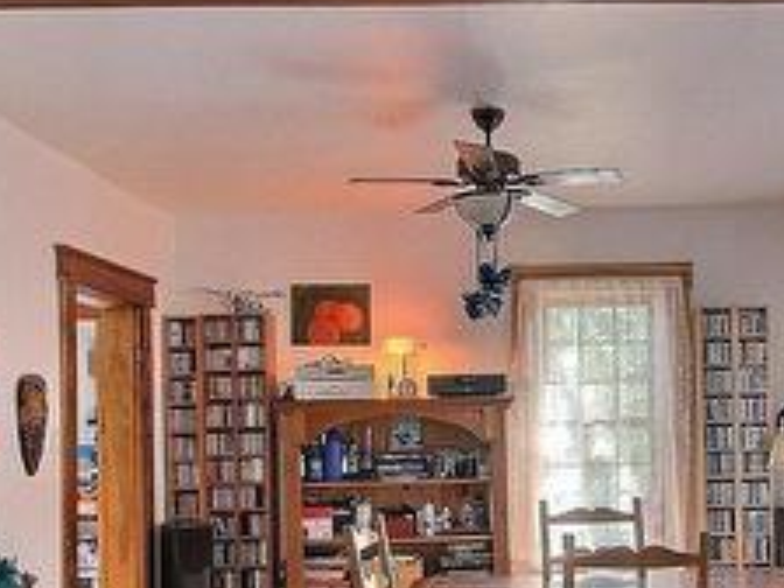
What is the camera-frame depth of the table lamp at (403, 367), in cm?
570.3
